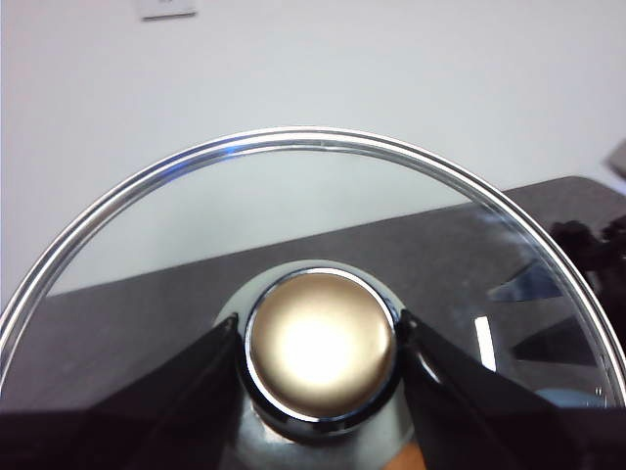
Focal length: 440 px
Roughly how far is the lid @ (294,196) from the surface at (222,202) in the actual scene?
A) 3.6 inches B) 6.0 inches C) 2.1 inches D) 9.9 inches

B

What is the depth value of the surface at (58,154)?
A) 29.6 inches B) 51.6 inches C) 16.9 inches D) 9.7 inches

A

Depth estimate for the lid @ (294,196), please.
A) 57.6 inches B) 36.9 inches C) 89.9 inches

B

